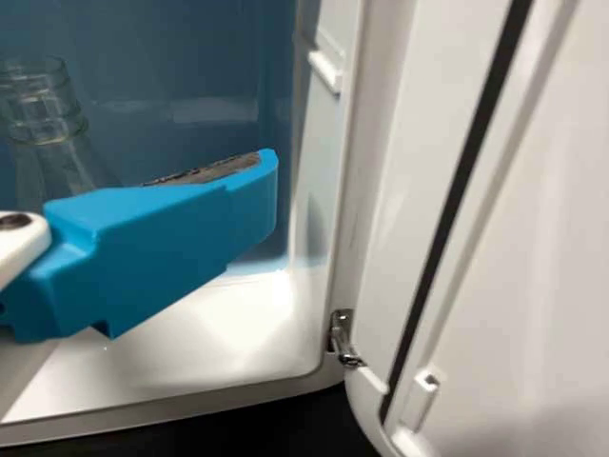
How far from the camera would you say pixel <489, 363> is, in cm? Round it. Maybe 14 cm.
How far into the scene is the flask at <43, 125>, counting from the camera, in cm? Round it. I'd estimate 20 cm.
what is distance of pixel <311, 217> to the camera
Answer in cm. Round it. 22 cm, roughly.
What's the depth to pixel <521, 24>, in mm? It's roughly 105 mm from the lens.
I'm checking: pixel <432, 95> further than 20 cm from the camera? no
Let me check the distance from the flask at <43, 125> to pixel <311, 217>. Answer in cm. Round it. I'd say 14 cm.
